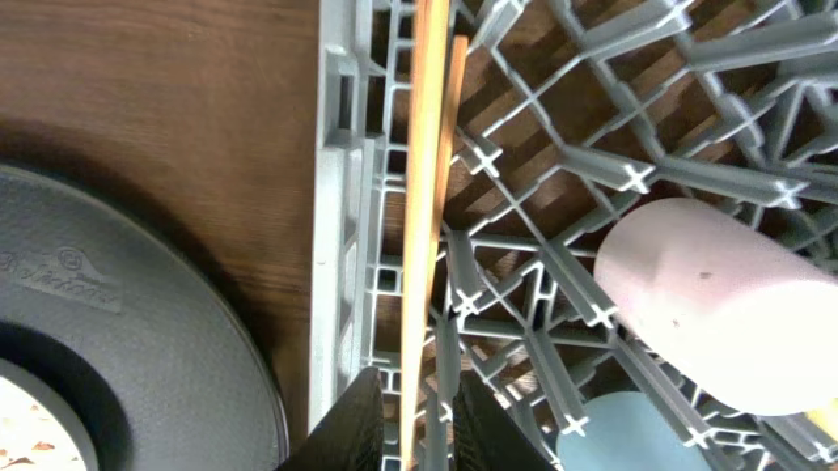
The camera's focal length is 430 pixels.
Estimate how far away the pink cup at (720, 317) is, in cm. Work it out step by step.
True span ≈ 6.5 cm
Opposite edges: (686, 376), (768, 237)
Span in the image = √((768 - 686)² + (376 - 237)²) = 161 px
Depth = focal length · true span / span in the image = 430 · 6.5 / 161 = 17.4 cm
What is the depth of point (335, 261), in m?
0.16
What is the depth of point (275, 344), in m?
0.28
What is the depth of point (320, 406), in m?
0.17
